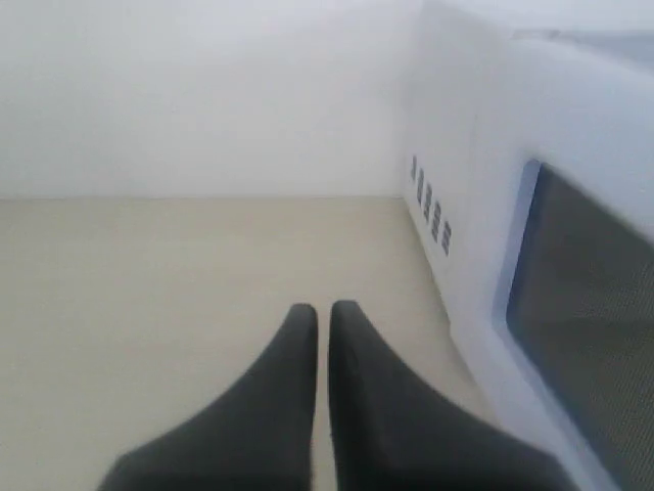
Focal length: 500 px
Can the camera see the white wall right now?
Yes.
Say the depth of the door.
0.300 m.
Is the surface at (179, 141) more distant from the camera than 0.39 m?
Yes.
